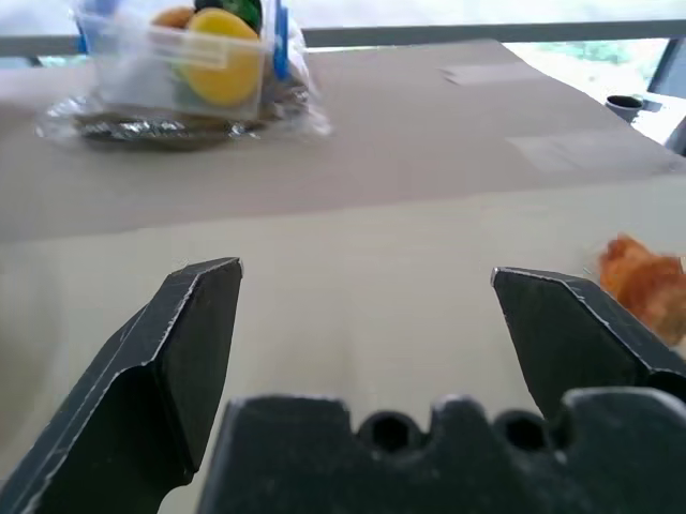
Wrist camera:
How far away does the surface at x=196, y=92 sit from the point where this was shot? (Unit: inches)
It's about 12.2 inches away.
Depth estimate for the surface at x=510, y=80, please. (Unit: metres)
0.455 metres.
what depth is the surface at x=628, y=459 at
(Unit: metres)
It's about 0.045 metres away.
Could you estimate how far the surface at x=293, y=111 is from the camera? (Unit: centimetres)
It's 36.5 centimetres away.
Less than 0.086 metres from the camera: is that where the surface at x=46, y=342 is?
No
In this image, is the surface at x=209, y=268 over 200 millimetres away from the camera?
No
